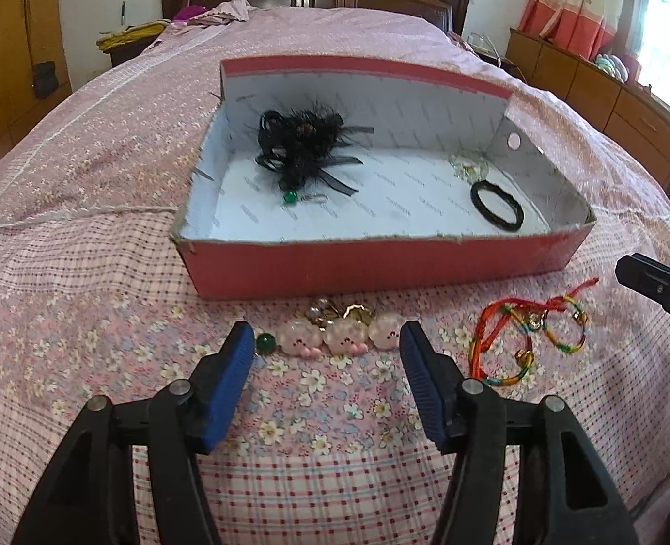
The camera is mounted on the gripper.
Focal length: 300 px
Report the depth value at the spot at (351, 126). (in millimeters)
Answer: Around 244 mm.
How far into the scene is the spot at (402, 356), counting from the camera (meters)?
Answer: Approximately 0.116 m.
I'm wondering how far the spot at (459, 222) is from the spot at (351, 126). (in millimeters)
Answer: That's roughly 127 mm.
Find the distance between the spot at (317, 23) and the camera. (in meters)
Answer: The camera is 0.996 m from the spot at (317, 23).
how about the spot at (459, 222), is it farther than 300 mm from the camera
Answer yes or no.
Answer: no
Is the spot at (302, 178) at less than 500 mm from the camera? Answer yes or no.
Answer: yes
